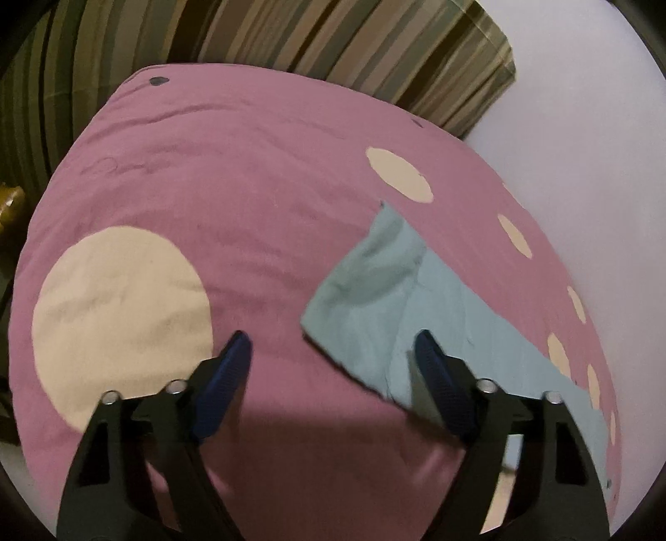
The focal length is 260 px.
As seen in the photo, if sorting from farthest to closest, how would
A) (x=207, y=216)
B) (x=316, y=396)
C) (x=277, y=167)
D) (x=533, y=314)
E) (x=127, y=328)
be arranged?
(x=533, y=314) > (x=277, y=167) > (x=207, y=216) > (x=316, y=396) > (x=127, y=328)

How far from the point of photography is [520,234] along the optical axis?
1.384 ft

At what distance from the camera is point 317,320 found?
0.117 m

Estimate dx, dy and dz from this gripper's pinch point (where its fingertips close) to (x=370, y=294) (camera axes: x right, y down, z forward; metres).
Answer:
(0.022, -0.022, 0.008)

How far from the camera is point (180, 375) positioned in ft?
0.275

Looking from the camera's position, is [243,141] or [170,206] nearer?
[170,206]

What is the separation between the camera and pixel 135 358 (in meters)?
0.077

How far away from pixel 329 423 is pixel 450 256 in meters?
0.197

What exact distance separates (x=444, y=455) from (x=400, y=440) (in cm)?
3.7

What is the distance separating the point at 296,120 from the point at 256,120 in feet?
0.181

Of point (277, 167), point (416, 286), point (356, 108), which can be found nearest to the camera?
point (416, 286)

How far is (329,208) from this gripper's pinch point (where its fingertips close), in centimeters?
9.9

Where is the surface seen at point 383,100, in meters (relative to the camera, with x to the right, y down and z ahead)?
(0.140, -0.454, 0.565)

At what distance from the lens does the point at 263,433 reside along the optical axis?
0.088 meters

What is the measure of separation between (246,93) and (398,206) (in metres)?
0.243

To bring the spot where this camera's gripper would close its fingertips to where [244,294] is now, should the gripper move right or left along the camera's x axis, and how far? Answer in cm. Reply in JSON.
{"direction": "left", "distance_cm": 4.2}

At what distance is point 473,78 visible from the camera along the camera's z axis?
0.541m

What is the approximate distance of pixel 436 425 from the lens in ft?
0.398

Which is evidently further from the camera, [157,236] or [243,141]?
[243,141]

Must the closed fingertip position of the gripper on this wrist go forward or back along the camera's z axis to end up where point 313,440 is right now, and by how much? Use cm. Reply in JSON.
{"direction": "back", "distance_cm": 3.7}

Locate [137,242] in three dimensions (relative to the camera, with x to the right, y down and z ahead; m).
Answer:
(-0.099, -0.014, 0.102)

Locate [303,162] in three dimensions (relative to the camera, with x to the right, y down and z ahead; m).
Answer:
(-0.025, -0.095, 0.210)

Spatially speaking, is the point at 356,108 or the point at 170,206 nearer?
the point at 170,206

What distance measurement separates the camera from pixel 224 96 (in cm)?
23.4

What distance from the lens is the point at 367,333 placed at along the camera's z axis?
12.7cm

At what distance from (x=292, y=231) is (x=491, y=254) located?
26.9 centimetres

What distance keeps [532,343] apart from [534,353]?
11 millimetres
